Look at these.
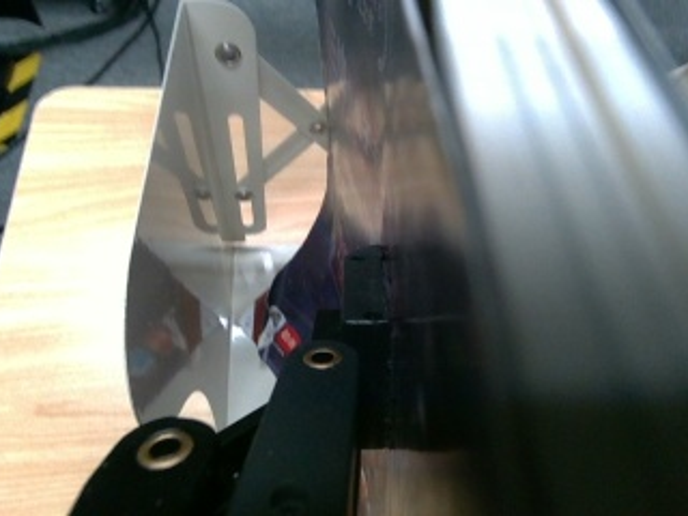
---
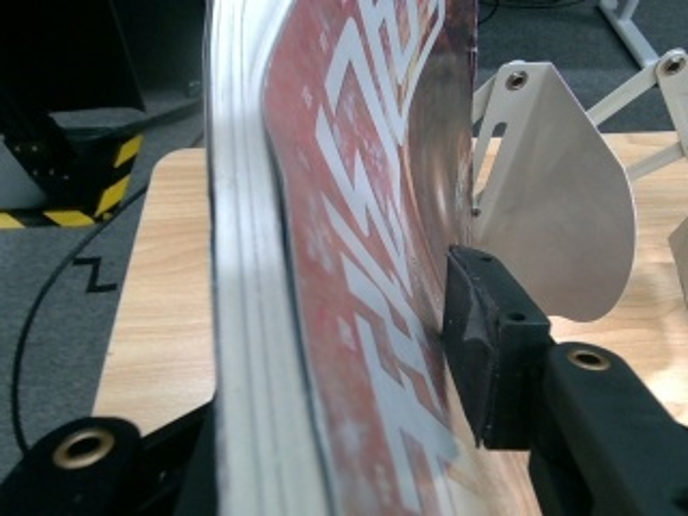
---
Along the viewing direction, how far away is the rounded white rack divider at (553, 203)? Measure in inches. 8.4 inches
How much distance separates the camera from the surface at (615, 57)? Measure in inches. 64.9 inches
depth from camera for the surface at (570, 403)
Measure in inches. 2.5 inches
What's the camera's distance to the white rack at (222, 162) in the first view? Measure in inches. 9.0 inches
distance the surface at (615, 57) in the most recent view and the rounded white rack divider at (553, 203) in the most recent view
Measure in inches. 71.8 inches
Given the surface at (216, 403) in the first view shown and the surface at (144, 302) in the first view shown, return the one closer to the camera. the surface at (144, 302) in the first view shown
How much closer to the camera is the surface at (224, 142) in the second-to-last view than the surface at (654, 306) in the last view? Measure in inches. 3.4 inches
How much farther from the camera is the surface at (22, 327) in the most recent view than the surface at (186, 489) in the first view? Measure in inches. 37.1 inches
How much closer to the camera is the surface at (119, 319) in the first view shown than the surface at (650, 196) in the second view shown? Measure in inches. 3.3 inches
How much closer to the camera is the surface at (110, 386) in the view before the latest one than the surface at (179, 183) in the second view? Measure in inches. 4.3 inches
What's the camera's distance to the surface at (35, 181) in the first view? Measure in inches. 12.3 inches
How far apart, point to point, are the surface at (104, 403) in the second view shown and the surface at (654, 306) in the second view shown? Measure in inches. 13.9 inches
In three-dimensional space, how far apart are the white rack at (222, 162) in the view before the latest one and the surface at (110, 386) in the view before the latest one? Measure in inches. 5.6 inches
